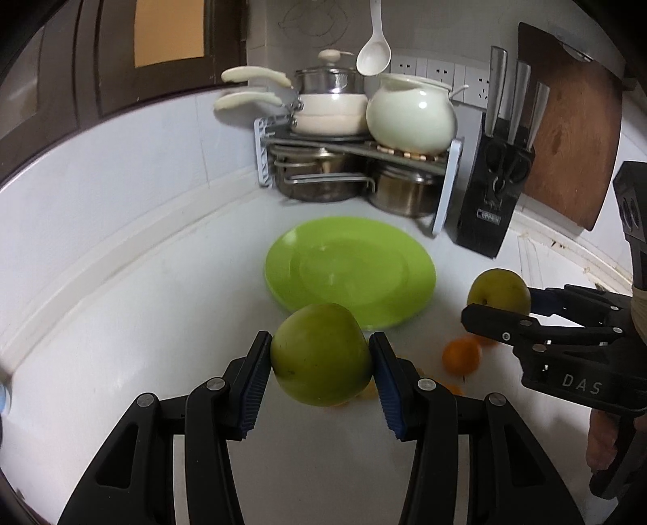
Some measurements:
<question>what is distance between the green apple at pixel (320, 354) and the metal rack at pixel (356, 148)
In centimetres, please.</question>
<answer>37.0 centimeters.</answer>
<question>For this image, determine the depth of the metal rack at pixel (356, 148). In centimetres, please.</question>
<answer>37.0 centimeters.</answer>
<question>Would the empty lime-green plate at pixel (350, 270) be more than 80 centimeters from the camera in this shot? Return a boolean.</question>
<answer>False</answer>
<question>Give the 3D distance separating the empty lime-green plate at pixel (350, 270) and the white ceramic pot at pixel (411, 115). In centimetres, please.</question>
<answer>24.5 centimeters.</answer>
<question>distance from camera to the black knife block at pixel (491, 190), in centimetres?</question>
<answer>30.0 centimeters.</answer>
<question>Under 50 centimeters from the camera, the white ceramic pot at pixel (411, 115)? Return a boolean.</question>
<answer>True</answer>
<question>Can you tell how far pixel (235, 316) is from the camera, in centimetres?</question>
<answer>27.1 centimeters.</answer>
